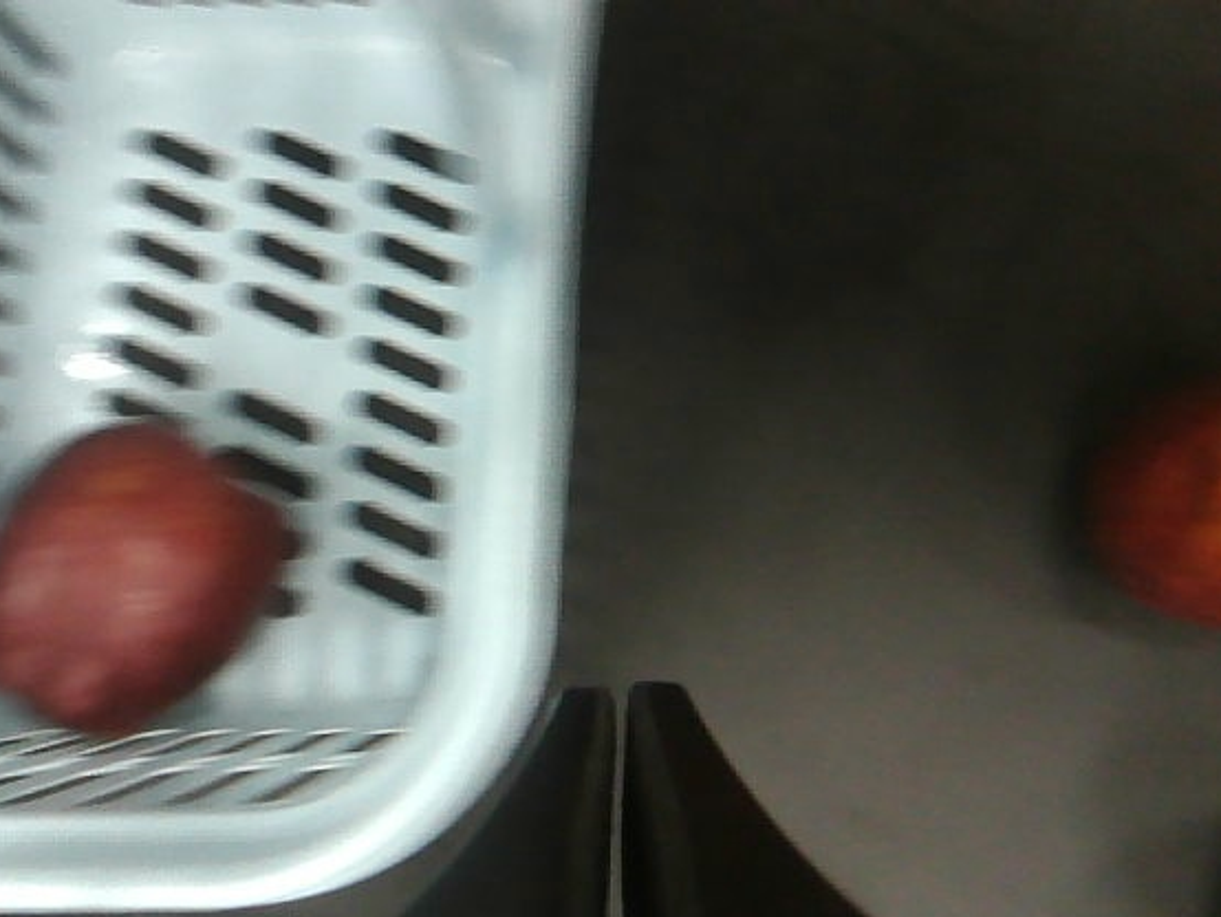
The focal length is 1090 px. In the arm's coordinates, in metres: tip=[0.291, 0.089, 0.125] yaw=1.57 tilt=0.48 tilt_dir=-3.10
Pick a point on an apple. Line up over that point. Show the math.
Apple: pixel (120, 574)
Spot straight below the gripper: (629, 673)
Error right in the picture ≈ -0.131 m
Error up in the picture ≈ 0.027 m
Picture right, in the arm's axes = (cos(yaw), sin(yaw)) = (cos(1.57), sin(1.57)) = (0.001, 1.000)
Picture up, in the arm's axes = (-sin(yaw), cos(yaw)) = (-1.000, 0.001)
Move = error right × picture right + error up × picture up = -0.131 × (0.001, 1.000) + 0.027 × (-1.000, 0.001) = (-0.027, -0.131) m
Target = tip + move = (0.291, 0.089) + (-0.027, -0.131) = (0.264, -0.042) m
Length of the move = √((-0.027)² + (-0.131)²) = 0.134 m
Already lined up (within 0.02 m)? 0.134 ≥ 0.02, so no
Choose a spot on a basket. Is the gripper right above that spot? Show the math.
Basket: pixel (521, 333)
Spot straight below the gripper: (629, 673)
Error right in the picture ≈ -0.023 m
Error up in the picture ≈ 0.074 m
Picture right, in the arm's axes = (cos(yaw), sin(yaw)) = (cos(1.57), sin(1.57)) = (0.001, 1.000)
Picture up, in the arm's axes = (-sin(yaw), cos(yaw)) = (-1.000, 0.001)
Move = error right × picture right + error up × picture up = -0.023 × (0.001, 1.000) + 0.074 × (-1.000, 0.001) = (-0.074, -0.023) m
Target = tip + move = (0.291, 0.089) + (-0.074, -0.023) = (0.217, 0.066) m
Length of the move = √((-0.074)² + (-0.023)²) = 0.077 m
Lined up (within 0.02 m)? 0.077 ≥ 0.02, so no
